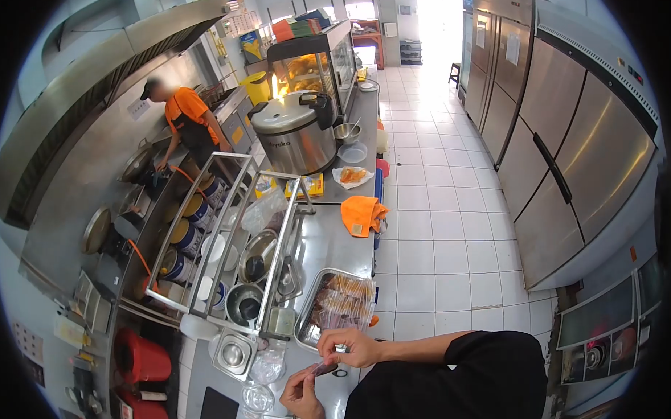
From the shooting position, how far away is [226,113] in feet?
7.411

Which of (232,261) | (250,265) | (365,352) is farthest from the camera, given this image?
(232,261)

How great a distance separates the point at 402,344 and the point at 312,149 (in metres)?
0.943

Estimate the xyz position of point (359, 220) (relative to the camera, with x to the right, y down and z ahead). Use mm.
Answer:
(98, 46, 908)

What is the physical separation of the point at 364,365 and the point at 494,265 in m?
1.723

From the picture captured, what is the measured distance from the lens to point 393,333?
1367mm

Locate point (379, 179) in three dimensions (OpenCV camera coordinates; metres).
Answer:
(0.312, -0.216, 1.560)

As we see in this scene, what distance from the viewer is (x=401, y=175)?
220.8 cm

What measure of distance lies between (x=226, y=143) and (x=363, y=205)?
131.3cm

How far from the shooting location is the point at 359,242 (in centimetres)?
91.6

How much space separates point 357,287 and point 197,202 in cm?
195.0

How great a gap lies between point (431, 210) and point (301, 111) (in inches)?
57.85

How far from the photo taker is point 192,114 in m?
1.366

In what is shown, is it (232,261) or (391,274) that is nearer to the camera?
(232,261)

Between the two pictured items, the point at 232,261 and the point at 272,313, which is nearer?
the point at 272,313

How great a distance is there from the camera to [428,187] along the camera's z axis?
2.059 meters

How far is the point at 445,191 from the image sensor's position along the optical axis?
203.6cm

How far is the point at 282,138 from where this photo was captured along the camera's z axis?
1.003 m

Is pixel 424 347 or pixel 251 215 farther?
pixel 251 215

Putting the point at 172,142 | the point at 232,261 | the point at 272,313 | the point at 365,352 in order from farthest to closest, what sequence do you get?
the point at 172,142 → the point at 232,261 → the point at 272,313 → the point at 365,352

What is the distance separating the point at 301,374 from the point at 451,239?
1721 mm

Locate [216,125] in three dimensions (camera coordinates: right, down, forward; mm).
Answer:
(-966, -694, 1536)

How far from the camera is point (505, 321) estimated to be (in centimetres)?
118.8
